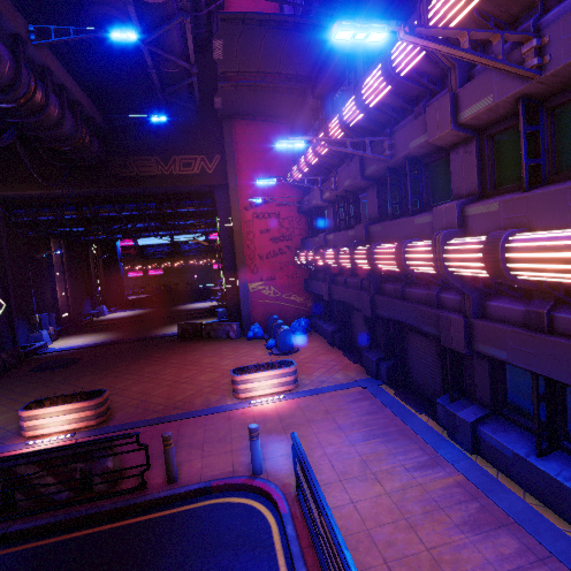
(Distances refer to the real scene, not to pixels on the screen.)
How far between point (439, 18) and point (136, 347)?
2125cm

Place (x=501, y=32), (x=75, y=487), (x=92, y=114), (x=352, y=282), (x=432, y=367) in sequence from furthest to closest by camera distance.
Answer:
1. (x=92, y=114)
2. (x=352, y=282)
3. (x=432, y=367)
4. (x=75, y=487)
5. (x=501, y=32)

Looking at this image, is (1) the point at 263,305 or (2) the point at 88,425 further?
(1) the point at 263,305

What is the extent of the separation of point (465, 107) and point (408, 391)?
8.24 meters

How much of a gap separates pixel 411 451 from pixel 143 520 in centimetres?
571

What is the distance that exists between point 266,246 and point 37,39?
13.1 m

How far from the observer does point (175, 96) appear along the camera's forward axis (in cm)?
2120

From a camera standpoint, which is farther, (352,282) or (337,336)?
(337,336)

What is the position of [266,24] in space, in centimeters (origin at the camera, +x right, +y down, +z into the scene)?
(-63, -909, 1259)

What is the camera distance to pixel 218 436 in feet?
33.3

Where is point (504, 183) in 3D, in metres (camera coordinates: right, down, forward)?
(4.43, -2.06, 7.05)

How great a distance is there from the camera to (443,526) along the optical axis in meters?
6.08

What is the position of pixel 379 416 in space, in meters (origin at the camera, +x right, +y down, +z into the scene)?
(2.63, 3.61, 10.19)

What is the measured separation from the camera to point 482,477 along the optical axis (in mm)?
7102

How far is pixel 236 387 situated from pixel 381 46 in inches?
472

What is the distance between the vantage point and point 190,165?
2257cm

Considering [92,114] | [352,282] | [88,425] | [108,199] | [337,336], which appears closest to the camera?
[88,425]

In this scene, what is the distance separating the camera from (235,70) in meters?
15.6

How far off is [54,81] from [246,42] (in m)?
7.93

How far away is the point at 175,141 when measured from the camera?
2243 centimetres

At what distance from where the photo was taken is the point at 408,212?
1057cm

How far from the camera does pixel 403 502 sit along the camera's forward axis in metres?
6.76

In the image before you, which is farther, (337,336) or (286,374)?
(337,336)
